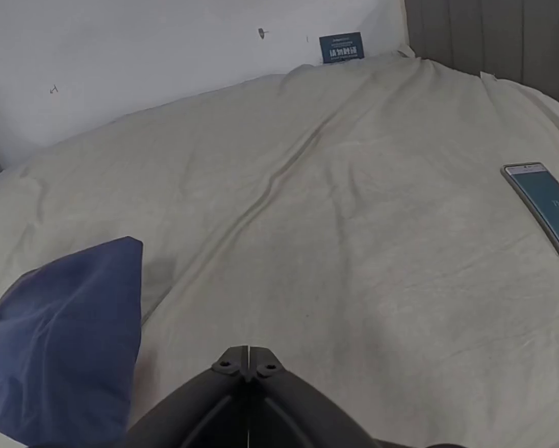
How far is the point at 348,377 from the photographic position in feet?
0.595

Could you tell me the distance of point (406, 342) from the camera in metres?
0.191

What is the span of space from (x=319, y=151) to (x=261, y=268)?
0.222 m

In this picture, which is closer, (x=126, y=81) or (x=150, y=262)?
(x=150, y=262)

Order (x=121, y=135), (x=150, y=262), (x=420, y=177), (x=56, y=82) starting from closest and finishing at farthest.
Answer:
(x=150, y=262), (x=420, y=177), (x=121, y=135), (x=56, y=82)

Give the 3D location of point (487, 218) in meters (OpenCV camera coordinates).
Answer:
(0.221, -0.005, 0.259)

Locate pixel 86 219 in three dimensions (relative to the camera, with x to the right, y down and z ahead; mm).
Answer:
(-315, -6, 405)

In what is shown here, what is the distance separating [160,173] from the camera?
1.562 ft

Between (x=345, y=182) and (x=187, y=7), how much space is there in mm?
1040

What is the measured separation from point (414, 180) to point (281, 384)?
0.312 metres

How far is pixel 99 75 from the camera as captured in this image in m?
0.989

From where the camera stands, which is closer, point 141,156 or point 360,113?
point 360,113

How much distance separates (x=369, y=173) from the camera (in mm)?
354

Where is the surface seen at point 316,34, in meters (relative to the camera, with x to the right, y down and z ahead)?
(0.165, -0.750, 0.998)

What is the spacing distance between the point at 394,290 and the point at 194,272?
0.626ft

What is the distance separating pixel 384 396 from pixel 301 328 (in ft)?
0.269

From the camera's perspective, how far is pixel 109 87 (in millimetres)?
1028

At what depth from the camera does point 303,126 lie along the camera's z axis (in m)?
0.497

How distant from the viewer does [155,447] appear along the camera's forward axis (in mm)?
48

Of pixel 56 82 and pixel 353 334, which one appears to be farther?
pixel 56 82

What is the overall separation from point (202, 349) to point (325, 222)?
17.4cm

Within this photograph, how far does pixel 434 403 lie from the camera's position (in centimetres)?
15.3

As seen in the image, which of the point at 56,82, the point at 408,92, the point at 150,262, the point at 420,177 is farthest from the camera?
the point at 56,82
